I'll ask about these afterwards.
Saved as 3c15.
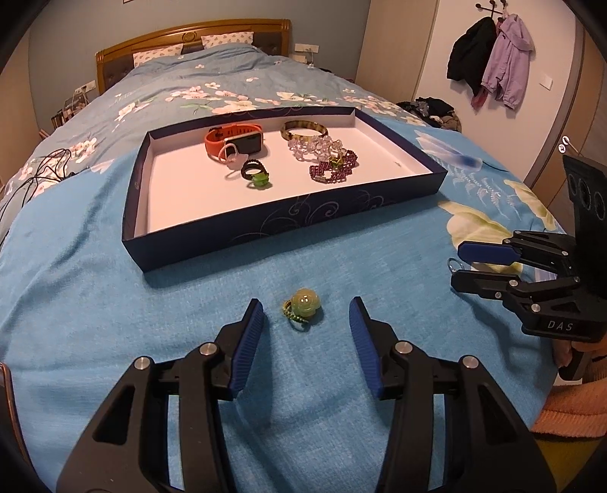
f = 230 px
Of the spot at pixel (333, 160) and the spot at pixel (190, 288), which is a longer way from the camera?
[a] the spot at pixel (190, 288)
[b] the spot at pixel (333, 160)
b
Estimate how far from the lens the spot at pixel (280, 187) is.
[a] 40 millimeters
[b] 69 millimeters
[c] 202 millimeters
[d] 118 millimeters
c
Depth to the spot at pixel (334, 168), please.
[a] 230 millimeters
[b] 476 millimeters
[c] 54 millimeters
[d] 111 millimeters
a
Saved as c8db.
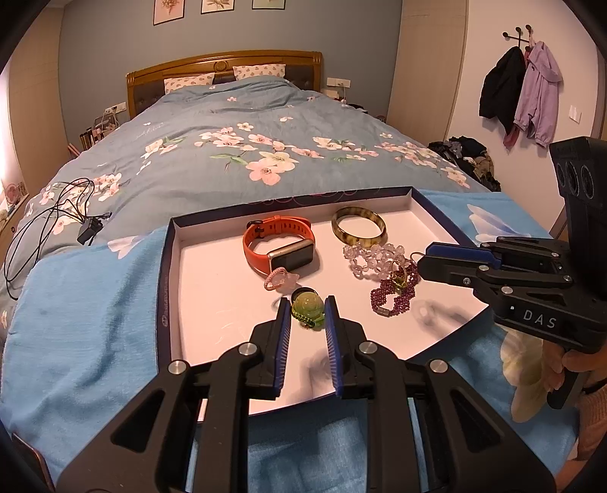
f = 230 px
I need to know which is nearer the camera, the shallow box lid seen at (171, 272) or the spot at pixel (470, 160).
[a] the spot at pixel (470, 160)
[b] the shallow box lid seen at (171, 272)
b
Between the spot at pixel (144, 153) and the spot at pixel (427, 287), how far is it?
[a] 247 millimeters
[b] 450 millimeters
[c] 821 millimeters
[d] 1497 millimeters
c
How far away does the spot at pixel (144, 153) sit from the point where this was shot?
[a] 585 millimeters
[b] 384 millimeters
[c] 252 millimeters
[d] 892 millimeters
a
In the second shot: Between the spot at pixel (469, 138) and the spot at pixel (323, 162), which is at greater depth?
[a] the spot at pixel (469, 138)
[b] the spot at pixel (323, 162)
a
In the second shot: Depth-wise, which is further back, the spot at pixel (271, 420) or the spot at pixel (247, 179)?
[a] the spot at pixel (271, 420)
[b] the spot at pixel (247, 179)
b
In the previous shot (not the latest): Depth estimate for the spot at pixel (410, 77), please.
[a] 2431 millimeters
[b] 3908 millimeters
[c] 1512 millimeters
c
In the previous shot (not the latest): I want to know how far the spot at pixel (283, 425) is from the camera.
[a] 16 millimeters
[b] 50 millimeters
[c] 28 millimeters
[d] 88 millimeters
d
